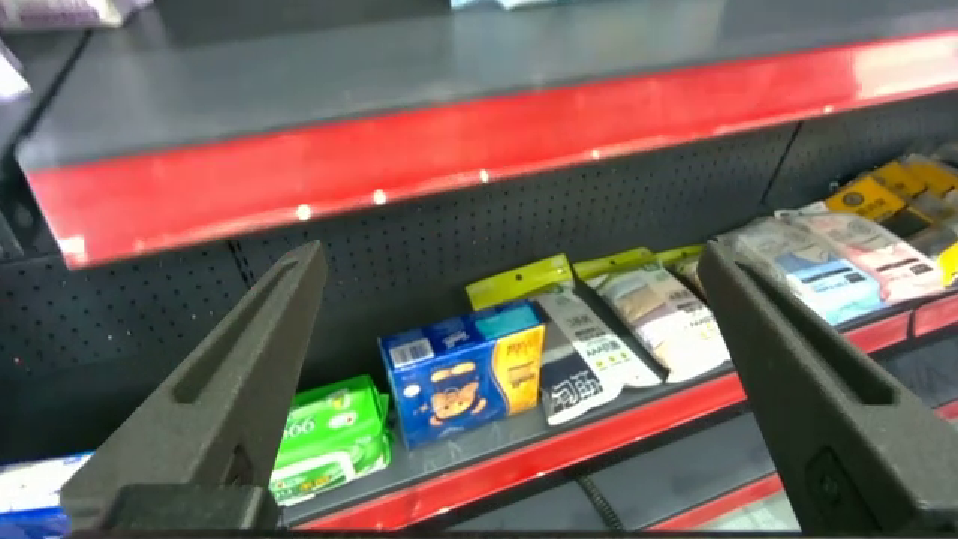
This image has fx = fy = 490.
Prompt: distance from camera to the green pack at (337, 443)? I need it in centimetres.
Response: 46.0 centimetres

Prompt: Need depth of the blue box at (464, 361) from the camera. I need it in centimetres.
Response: 47.9 centimetres

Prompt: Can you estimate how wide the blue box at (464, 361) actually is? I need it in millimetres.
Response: 156 millimetres

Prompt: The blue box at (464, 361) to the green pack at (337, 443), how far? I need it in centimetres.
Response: 14.3 centimetres

